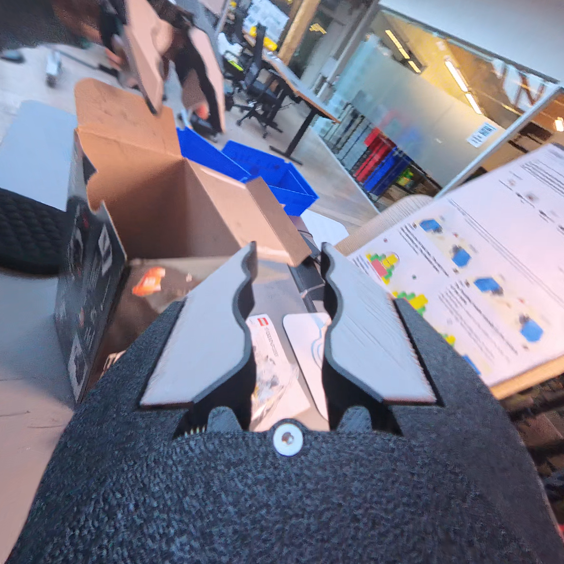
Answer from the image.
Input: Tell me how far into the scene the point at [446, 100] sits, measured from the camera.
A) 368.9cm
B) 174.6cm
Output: A) 368.9cm
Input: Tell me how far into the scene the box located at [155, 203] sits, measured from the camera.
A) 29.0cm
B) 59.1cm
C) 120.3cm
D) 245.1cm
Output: A) 29.0cm
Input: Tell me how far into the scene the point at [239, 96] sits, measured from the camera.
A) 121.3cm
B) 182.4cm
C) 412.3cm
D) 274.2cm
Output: C) 412.3cm
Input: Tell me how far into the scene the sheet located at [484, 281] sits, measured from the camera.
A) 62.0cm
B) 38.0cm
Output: B) 38.0cm
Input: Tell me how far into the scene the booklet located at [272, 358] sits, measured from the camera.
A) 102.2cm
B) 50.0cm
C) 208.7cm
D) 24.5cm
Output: B) 50.0cm
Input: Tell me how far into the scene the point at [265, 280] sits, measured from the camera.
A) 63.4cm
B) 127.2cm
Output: A) 63.4cm
